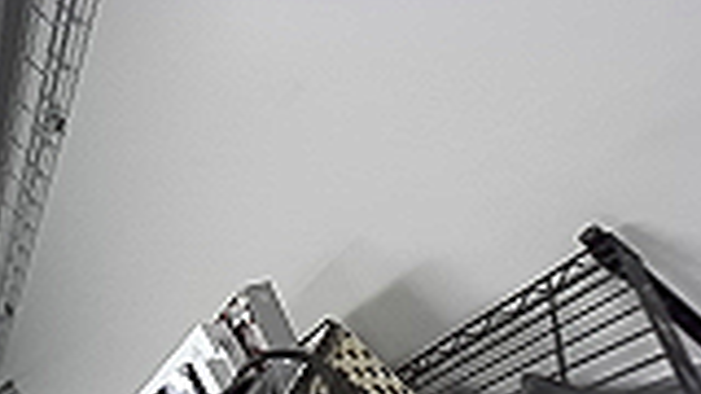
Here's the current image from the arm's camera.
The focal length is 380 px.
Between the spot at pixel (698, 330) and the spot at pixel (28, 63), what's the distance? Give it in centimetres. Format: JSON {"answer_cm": 111}
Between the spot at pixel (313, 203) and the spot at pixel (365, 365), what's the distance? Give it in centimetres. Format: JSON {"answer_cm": 28}
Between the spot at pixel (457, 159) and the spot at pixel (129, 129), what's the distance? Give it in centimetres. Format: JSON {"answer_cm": 58}
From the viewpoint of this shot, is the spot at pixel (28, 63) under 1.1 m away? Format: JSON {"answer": true}
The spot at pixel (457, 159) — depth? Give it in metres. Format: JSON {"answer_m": 0.49}
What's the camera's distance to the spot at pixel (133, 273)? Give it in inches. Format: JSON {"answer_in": 33}
